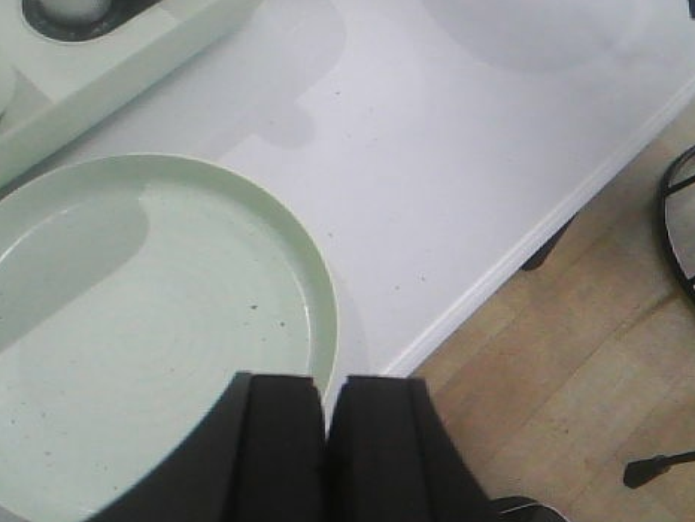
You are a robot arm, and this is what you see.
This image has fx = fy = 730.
Prompt: Roughly how far is point [501, 307] from point [446, 63] in the actual scene? Use a full sentence.
Response: The distance from point [501, 307] to point [446, 63] is 0.890 metres.

Prompt: please estimate depth for point [418, 287]
Use a full sentence.
Response: Point [418, 287] is at a depth of 0.381 metres.

Prompt: Say the depth of point [670, 55]. Use a full sentence.
Response: In this image, the depth of point [670, 55] is roughly 0.479 metres.

Prompt: What distance is there between point [670, 55] and point [294, 479]? Use a full sentence.
Response: The vector from point [670, 55] to point [294, 479] has a length of 0.472 metres.

Prompt: From point [322, 205], how far is point [418, 287]? Use a full sentence.
Response: Point [322, 205] and point [418, 287] are 0.068 metres apart.

